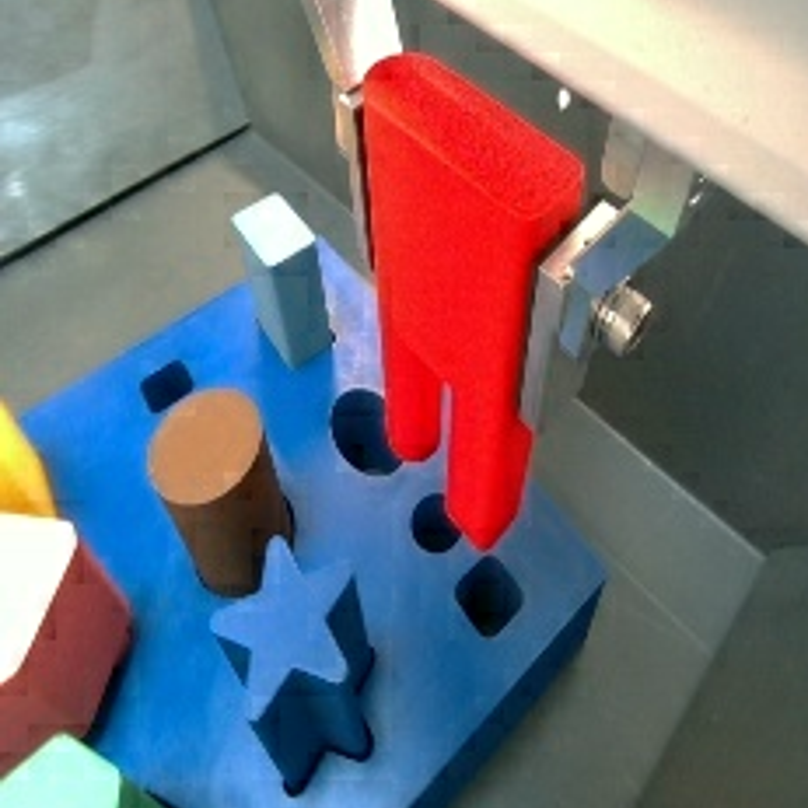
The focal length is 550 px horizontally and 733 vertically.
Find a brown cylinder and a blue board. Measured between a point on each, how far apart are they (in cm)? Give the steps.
Brown cylinder: pixel (211, 459), depth ≈ 19.1 cm
Blue board: pixel (463, 641), depth ≈ 20.9 cm
Difference in the image plane ≈ 10.4 cm
Depth difference = 20.9 − 19.1 = 1.8 cm
Total distance = √(difference in the image plane² + depth difference²) = √(10.4² + 1.8²) = 10.6 cm
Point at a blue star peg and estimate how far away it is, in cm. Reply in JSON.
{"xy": [302, 655], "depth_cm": 15.6}
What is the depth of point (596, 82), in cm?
7.7
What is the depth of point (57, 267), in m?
0.410
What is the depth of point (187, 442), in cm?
19.5
